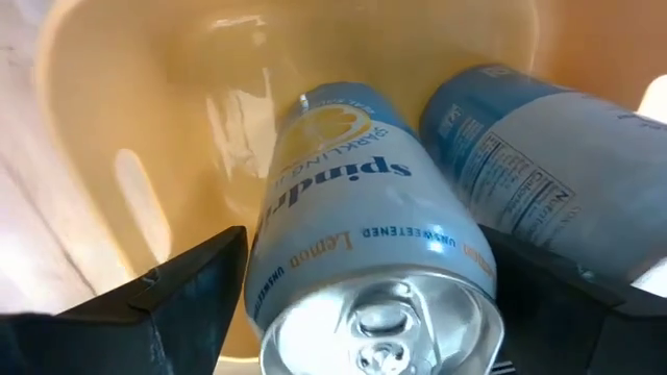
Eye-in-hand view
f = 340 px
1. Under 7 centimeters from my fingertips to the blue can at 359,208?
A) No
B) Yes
B) Yes
